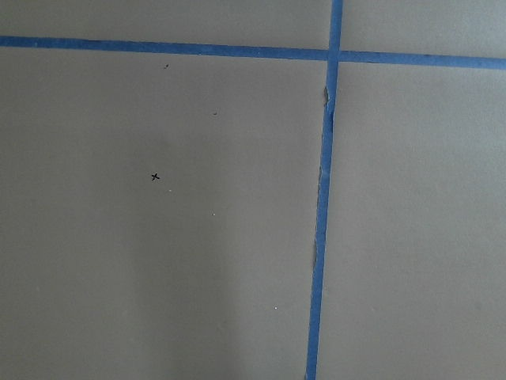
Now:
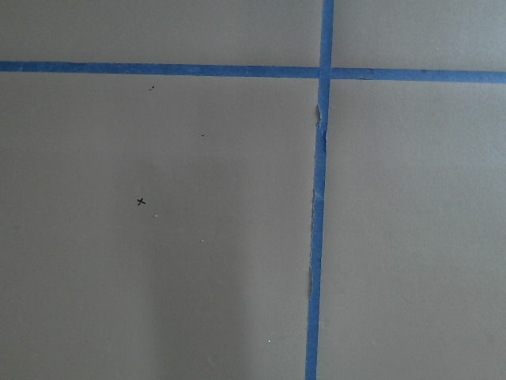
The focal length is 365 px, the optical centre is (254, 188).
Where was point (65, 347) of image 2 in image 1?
[81, 315]
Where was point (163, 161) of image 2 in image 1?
[176, 138]
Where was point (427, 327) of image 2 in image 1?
[421, 295]
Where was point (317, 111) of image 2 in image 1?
[325, 92]
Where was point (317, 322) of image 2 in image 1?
[320, 291]
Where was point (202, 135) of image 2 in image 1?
[215, 114]
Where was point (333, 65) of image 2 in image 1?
[341, 48]
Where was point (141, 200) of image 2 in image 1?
[155, 175]
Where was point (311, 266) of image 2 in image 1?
[316, 239]
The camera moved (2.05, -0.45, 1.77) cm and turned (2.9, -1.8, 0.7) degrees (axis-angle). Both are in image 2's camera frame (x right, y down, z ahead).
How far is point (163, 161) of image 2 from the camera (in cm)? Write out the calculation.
Match in image 1: (176, 138)
Lens distortion: small
Without the rotation = (176, 138) rotated by (-2.9, 1.8, -0.7) degrees = (188, 158)
Shift in x = 188 − 163 = 25 px
Pixels from centre = 188 − 254 = -66 px
Depth = (focal length × move right − pixels from centre × move ahead) ÷ shift = (365 × 2.05 − (-66) × 1.77) ÷ 25 = (748.25 − (-116.82)) ÷ 25 = 865.07 ÷ 25 = 34.6 cm
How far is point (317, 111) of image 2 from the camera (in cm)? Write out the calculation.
Match in image 1: (325, 92)
Lens distortion: small
Without the rotation = (325, 92) rotated by (-2.9, 1.8, -0.7) degrees = (335, 110)
Shift in x = 335 − 317 = 18 px
Pixels from centre = 335 − 254 = 81 px
Depth = (focal length × move right − pixels from centre × move ahead) ÷ shift = (365 × 2.05 − 81 × 1.77) ÷ 18 = (748.25 − 143.37) ÷ 18 = 604.88 ÷ 18 = 33.6 cm
